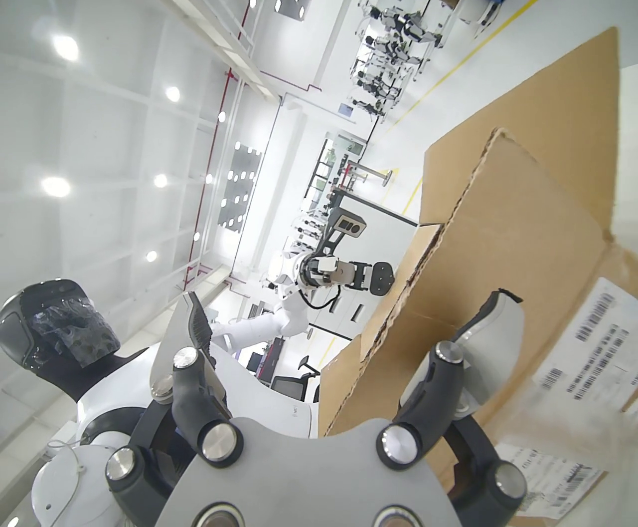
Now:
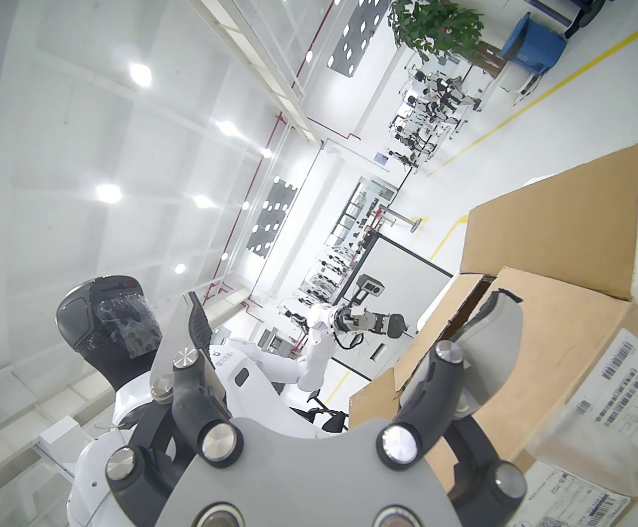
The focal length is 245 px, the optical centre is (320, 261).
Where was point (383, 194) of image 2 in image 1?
[352, 149]
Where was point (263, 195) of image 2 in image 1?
[226, 164]
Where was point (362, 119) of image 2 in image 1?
[320, 67]
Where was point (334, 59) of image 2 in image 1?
[282, 2]
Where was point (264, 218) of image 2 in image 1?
[231, 190]
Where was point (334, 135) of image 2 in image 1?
[293, 88]
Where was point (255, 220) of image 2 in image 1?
[222, 193]
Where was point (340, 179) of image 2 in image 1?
[306, 138]
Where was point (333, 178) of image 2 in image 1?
[298, 138]
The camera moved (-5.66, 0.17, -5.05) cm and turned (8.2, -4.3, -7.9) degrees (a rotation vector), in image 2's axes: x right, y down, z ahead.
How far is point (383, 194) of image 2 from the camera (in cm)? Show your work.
In image 1: (352, 149)
Lens distortion: small
With the camera's turn undone = (352, 149) rotated by (-8.2, 4.3, 7.9) degrees = (381, 194)
Shift in x = 381 - 383 = -2 px, too small to triangulate
Depth ≈ 556.8 cm
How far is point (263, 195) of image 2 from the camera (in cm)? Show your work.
In image 1: (226, 164)
Lens distortion: small
With the camera's turn undone = (226, 164) rotated by (-8.2, 4.3, 7.9) degrees = (261, 195)
Shift in x = 261 - 263 = -2 px, too small to triangulate
Depth ≈ 639.2 cm
